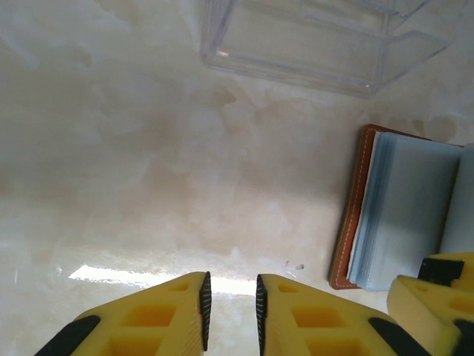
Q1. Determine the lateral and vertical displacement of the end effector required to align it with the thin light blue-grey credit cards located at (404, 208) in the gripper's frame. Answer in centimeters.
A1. Right 10.5 centimeters, down 2.2 centimeters.

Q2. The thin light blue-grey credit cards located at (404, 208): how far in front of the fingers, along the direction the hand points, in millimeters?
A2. 85 millimeters.

